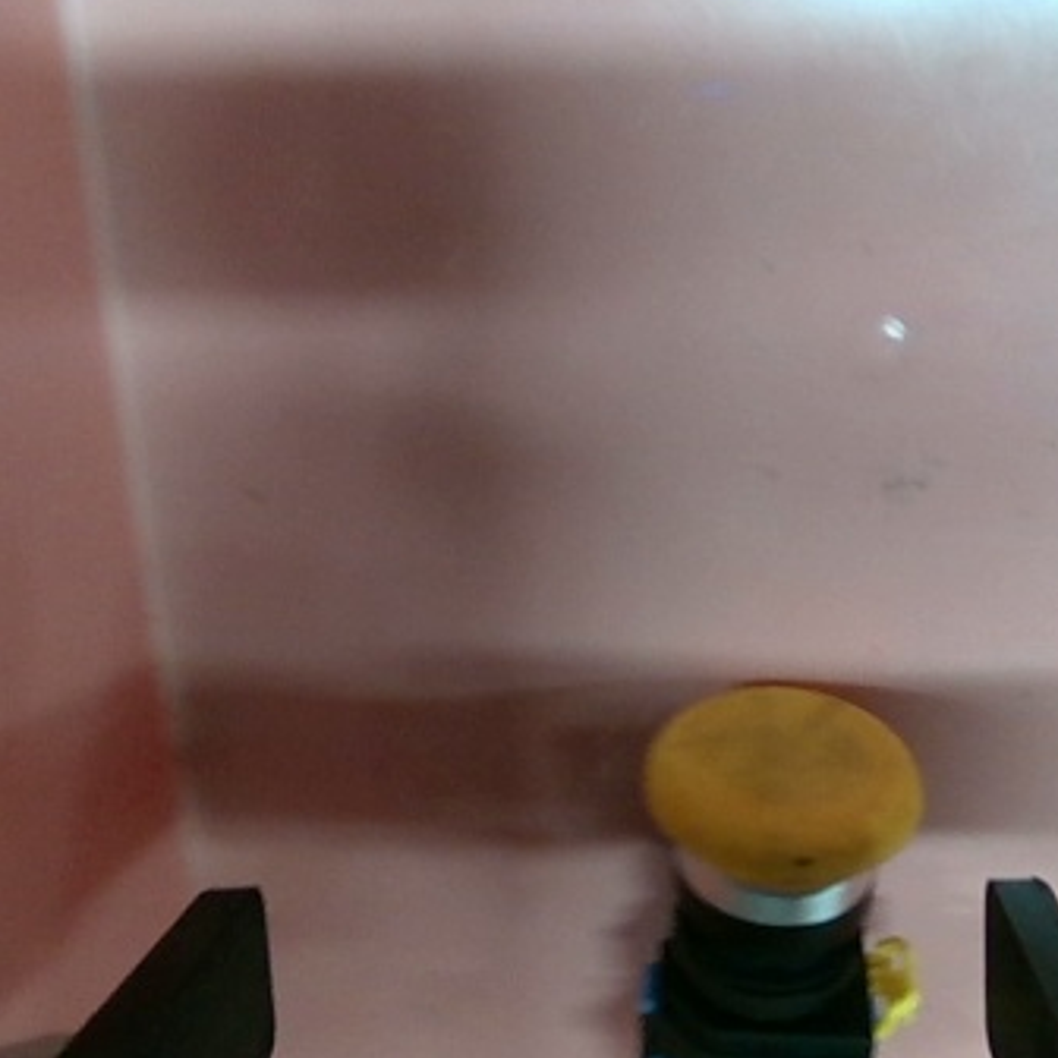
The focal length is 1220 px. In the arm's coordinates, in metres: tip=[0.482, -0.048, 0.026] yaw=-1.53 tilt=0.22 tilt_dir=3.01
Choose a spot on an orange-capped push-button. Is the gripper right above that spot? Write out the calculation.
Orange-capped push-button: pixel (776, 921)
Spot straight below the gripper: (646, 774)
Offset right in the image: about 0.020 m
Offset up in the image: about -0.003 m
Image right, in the arm's axes = (cos(yaw), sin(yaw)) = (cos(-1.53), sin(-1.53)) = (0.041, -0.999)
Image up, in the arm's axes = (-sin(yaw), cos(yaw)) = (0.999, 0.041)
Move = offset right * image right + offset up * image up = 0.020 * (0.041, -0.999) + (-0.003) * (0.999, 0.041) = (-0.002, -0.020) m
Goal = tip + move = (0.482, -0.048) + (-0.002, -0.020) = (0.480, -0.068) m
Length of the move = sqrt((-0.002)^2 + (-0.020)^2) = 0.02010 m
Lined up (within 0.02 m)? 0.02010 >= 0.02, so no
